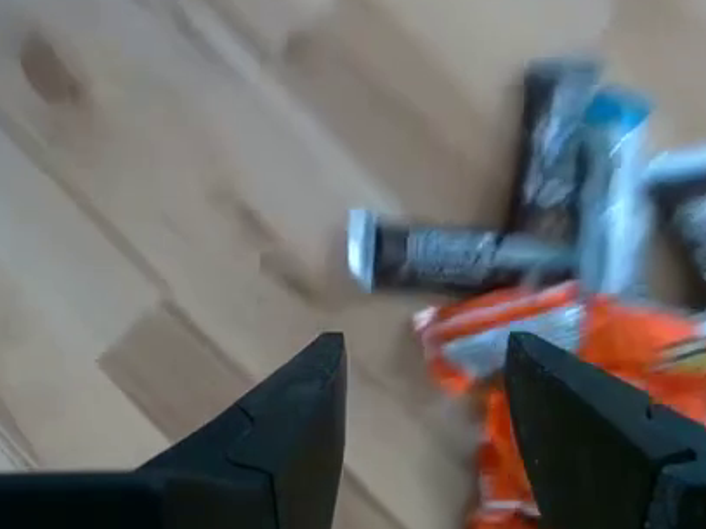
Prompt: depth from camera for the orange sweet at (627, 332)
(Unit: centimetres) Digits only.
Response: 20.5

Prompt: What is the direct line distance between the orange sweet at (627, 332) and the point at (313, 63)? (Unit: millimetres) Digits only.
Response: 164

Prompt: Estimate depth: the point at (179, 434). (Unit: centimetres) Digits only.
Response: 23.0

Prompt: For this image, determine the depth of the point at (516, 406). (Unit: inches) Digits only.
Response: 3.9

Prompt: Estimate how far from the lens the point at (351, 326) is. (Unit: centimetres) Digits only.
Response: 23.0

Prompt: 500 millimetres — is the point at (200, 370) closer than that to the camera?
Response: Yes.

